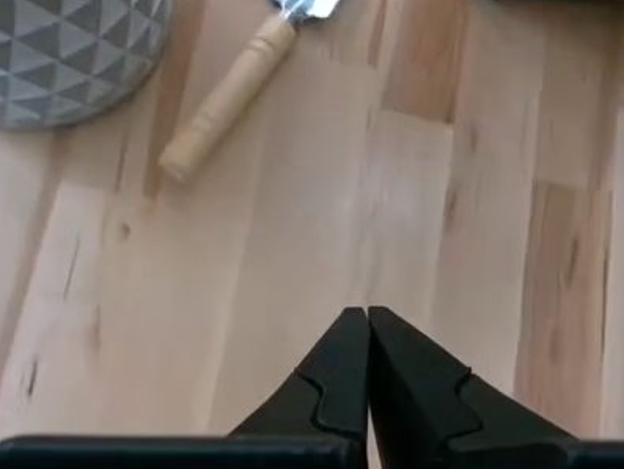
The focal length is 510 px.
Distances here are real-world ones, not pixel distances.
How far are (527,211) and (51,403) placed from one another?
0.770 feet

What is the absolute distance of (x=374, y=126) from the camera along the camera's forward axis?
25.3 centimetres

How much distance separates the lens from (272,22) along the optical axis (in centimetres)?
25.7

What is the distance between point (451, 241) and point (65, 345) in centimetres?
18.0

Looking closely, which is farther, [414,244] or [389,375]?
[414,244]

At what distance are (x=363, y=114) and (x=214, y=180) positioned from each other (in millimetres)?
80

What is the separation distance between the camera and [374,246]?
24.0 centimetres

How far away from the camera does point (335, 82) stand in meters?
0.256

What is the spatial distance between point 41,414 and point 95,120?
0.432 ft

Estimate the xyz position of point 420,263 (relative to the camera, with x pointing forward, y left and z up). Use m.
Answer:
(0.240, -0.051, -0.014)

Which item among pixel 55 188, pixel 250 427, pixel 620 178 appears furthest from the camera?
pixel 620 178

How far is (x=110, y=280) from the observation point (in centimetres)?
22.4

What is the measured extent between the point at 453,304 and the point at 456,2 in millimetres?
161

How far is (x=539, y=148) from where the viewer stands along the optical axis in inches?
10.23

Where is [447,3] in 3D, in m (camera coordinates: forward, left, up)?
(0.273, -0.072, 0.123)

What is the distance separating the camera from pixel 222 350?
0.222 m

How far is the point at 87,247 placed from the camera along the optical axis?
0.226 meters

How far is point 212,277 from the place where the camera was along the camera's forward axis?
22.9 cm

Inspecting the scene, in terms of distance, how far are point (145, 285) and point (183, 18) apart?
133mm

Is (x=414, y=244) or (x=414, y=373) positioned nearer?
(x=414, y=373)

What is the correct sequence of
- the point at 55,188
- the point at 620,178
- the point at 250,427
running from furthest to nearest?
the point at 620,178, the point at 55,188, the point at 250,427

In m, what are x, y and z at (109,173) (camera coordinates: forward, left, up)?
(0.235, 0.093, 0.028)

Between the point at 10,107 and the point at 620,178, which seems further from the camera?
the point at 620,178
